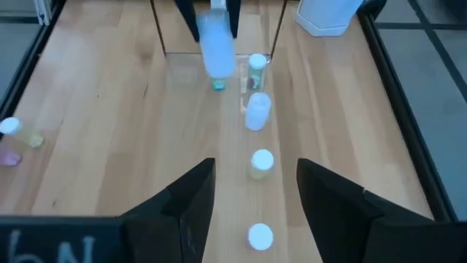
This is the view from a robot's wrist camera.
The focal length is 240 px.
1. If one sentence says the pink bottle at pixel (10, 157) is not left of centre and another says the pink bottle at pixel (10, 157) is not right of centre, which sentence is correct, the first or the second?
the second
2. If the yellowish bottle at pixel (261, 158) were pushed straight away from the pink bottle at pixel (10, 157), which way would it move from the camera's view, left or right?
right
